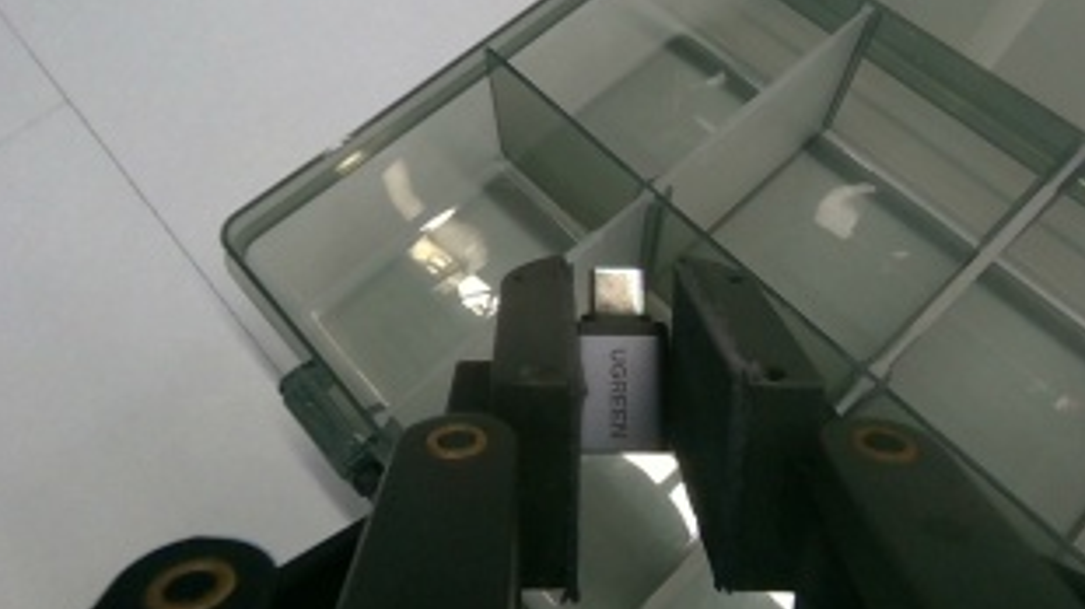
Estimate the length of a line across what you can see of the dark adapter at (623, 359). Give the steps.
Physical size: about 2.3 cm
Opposite edges: (623, 271), (623, 449)
Size in the image = 449 - 271 = 178 px
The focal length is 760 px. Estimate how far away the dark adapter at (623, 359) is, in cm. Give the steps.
Depth = focal length * physical size / size in the image = 760 * 2.3 / 178 = 9.8 cm
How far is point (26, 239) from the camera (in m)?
0.19
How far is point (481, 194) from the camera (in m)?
0.19
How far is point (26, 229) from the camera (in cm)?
19.2
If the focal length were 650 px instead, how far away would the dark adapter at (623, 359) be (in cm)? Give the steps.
Depth = focal length * physical size / size in the image = 650 * 2.3 / 178 = 8.4 cm
